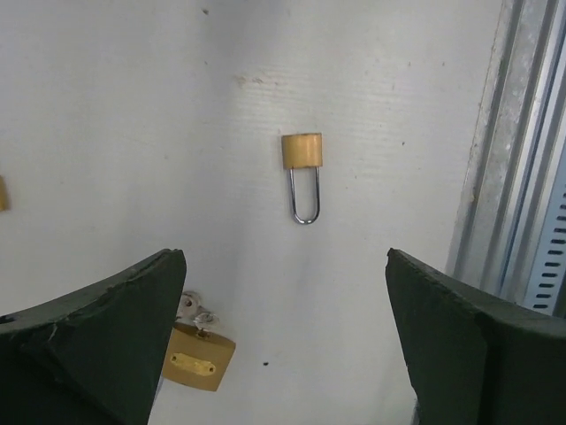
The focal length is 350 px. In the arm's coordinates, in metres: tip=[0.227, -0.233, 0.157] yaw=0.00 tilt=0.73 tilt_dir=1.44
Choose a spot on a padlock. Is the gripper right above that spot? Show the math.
Padlock: at (199, 354)
Going straight down, the gripper lands at: (266, 211)
Gap right in the image ≈ -0.057 m
Gap up in the image ≈ -0.117 m
Image right, in the arm's axes = (cos(yaw), sin(yaw)) = (cos(0.00), sin(0.00)) = (1.000, 0.000)
Image up, in the arm's axes = (-sin(yaw), cos(yaw)) = (0.000, 1.000)
Move = gap right · image right + gap up · image up = -0.057 · (1.000, 0.000) + (-0.117) · (0.000, 1.000) = (-0.057, -0.117) m
Target = tip + move = (0.227, -0.233) + (-0.057, -0.117) = (0.170, -0.350) m
Length of the move = √((-0.057)² + (-0.117)²) = 0.130 m
Lined up (within 0.02 m)? 0.130 ≥ 0.02, so no
